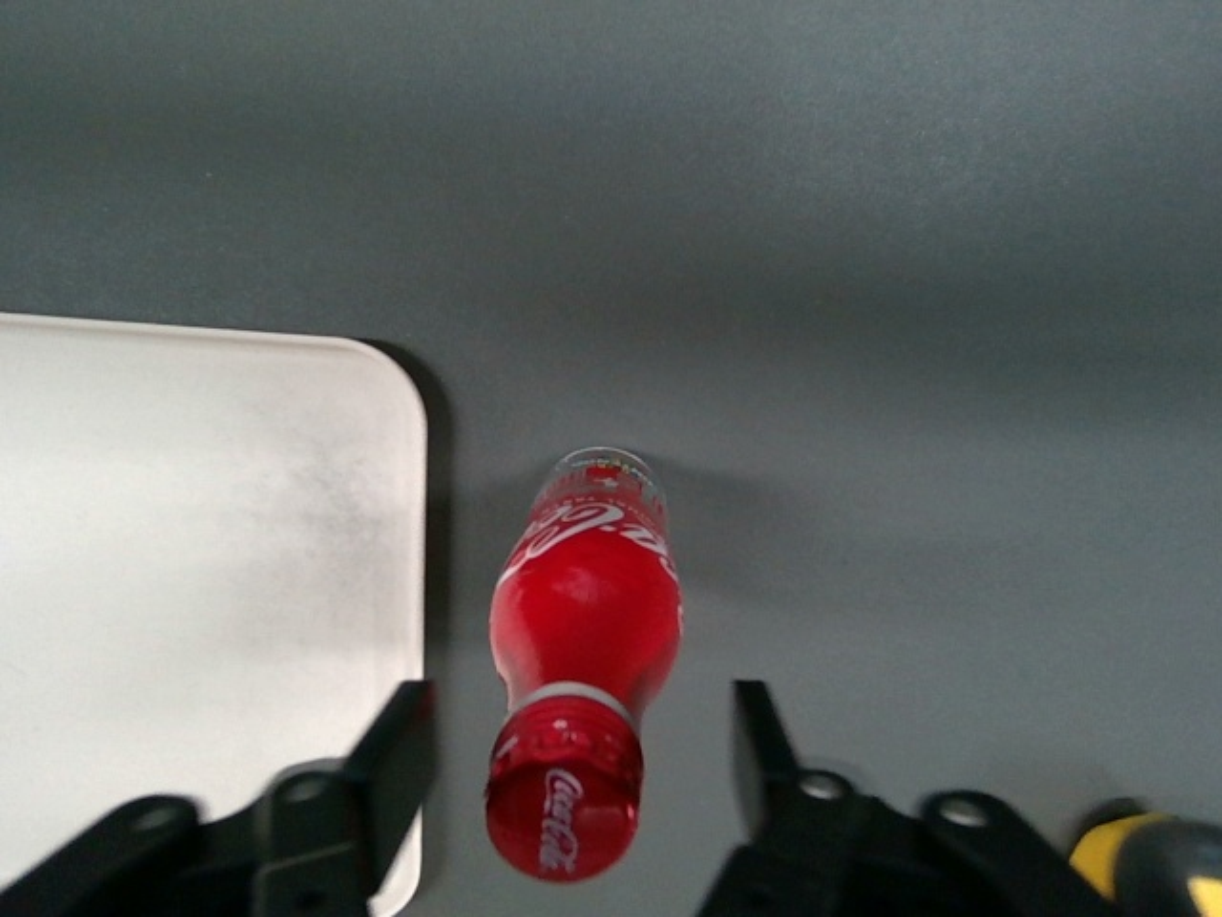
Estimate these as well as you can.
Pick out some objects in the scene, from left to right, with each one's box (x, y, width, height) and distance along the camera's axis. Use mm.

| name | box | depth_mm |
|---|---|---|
| white tray | [0, 313, 426, 573] | 296 |
| red coca-cola bottle | [487, 447, 195, 436] | 157 |
| yellow black tool | [1071, 799, 151, 118] | 303 |

